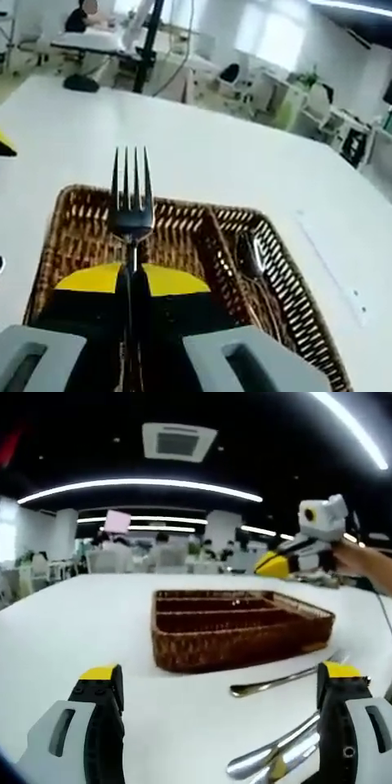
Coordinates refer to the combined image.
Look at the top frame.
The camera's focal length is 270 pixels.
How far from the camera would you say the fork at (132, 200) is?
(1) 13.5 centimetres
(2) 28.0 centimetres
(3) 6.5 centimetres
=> (1) 13.5 centimetres
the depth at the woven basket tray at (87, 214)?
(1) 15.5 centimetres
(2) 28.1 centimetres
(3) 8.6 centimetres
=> (2) 28.1 centimetres
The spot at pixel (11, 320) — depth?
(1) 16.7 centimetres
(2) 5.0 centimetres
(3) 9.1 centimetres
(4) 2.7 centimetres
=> (1) 16.7 centimetres
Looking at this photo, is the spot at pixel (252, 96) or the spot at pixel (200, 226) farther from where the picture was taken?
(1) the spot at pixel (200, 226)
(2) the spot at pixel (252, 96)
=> (2) the spot at pixel (252, 96)
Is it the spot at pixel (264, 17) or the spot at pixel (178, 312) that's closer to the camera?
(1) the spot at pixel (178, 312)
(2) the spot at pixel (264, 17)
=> (1) the spot at pixel (178, 312)
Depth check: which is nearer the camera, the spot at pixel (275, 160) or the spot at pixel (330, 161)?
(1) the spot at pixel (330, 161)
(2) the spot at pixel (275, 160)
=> (2) the spot at pixel (275, 160)
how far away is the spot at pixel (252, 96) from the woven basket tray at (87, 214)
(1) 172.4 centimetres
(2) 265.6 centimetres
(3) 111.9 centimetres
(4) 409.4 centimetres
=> (4) 409.4 centimetres
